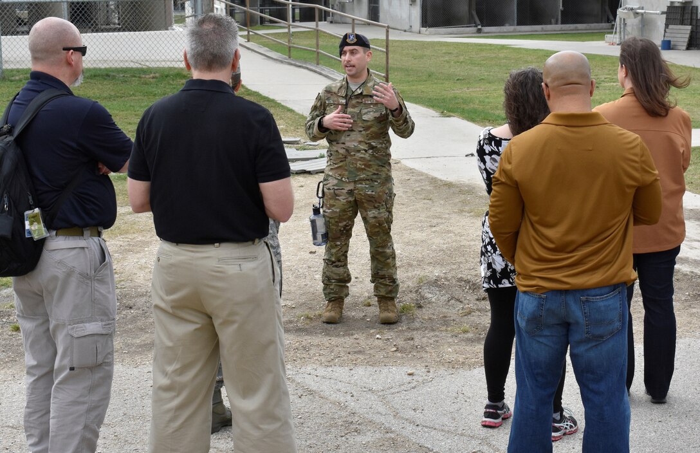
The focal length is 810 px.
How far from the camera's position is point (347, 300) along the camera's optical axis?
228 inches

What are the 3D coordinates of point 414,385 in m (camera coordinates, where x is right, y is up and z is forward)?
(0.35, -0.86, 4.36)

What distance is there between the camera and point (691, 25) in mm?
24141

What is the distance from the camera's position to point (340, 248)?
17.3 feet

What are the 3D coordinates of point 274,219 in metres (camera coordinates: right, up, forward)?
(-0.29, 0.03, 3.07)

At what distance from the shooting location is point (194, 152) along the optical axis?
2.89 meters

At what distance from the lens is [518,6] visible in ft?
113

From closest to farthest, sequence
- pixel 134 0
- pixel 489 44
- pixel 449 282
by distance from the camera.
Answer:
pixel 449 282 < pixel 134 0 < pixel 489 44

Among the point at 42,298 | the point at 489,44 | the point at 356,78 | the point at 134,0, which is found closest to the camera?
the point at 42,298

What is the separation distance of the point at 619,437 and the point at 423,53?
21919 millimetres

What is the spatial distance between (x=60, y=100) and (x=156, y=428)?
137 cm

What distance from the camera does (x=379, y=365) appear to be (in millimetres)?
4645

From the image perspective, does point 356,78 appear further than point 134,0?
No

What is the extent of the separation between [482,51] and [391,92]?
20.3 metres

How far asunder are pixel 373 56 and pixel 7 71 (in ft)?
33.3

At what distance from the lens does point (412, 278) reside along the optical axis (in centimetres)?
612

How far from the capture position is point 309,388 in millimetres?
4359

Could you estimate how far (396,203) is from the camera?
27.3 ft

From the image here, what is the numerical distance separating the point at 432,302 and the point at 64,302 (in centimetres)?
301

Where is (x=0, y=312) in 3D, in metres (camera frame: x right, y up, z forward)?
(-2.40, -0.59, 5.54)

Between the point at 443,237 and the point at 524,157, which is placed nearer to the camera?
the point at 524,157

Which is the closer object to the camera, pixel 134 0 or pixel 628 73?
pixel 628 73

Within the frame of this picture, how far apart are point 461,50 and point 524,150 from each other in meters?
22.6
